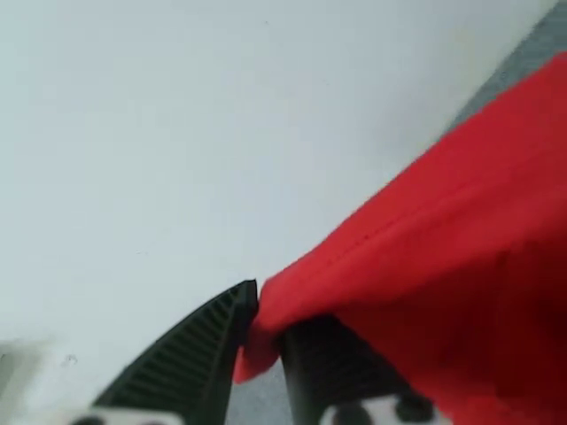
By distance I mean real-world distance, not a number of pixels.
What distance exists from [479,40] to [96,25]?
0.964ft

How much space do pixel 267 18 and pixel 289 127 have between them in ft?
0.281

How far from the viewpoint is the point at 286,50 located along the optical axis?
29.7 centimetres

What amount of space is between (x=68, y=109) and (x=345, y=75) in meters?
0.208

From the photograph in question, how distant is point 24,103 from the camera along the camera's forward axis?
0.268 metres

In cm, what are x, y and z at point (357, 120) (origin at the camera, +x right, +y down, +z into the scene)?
(6.6, -8.2, 35.3)

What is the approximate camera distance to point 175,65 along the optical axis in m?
0.283

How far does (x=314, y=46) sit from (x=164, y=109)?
0.122 m

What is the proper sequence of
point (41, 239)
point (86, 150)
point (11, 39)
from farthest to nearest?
point (41, 239), point (86, 150), point (11, 39)

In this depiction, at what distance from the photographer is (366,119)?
1.162 ft

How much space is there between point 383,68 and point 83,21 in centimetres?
22.3

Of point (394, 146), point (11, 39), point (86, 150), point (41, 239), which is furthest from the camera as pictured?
point (394, 146)

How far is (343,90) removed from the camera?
0.332 meters

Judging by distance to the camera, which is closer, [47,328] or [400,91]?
[400,91]

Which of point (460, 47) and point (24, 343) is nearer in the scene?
point (460, 47)

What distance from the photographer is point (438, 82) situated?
348mm

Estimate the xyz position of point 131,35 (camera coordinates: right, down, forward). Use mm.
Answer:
(-100, -118, 266)

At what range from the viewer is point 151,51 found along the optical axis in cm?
27.4

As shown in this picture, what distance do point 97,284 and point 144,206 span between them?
93 mm

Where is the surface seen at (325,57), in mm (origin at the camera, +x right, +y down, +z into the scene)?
(34, -121, 311)

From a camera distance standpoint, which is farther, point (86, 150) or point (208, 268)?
point (208, 268)

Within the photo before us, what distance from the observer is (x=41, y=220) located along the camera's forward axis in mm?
316

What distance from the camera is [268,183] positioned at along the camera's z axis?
0.359 metres
